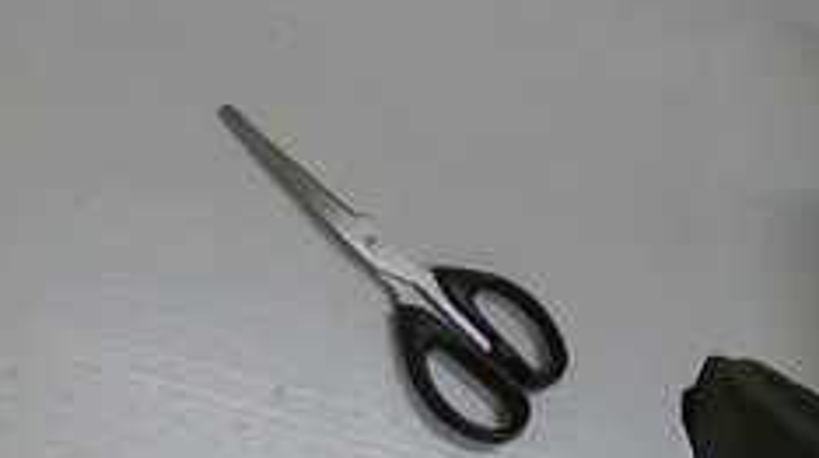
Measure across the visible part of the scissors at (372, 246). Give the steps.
Physical size ≈ 15.3 cm
Edge pixels: (231, 105), (531, 404)
Size in pixels = √((531 - 231)² + (404 - 105)²) = 424 px
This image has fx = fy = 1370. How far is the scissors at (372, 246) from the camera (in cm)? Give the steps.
Distance from the camera = focal length × physical size / size in pixels = 1370 × 15.3 / 424 = 49.4 cm
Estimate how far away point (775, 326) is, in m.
0.569
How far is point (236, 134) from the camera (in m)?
0.492
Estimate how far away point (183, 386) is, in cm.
44.6
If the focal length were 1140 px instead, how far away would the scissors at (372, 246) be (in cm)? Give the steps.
Distance from the camera = focal length × physical size / size in pixels = 1140 × 15.3 / 424 = 41.1 cm
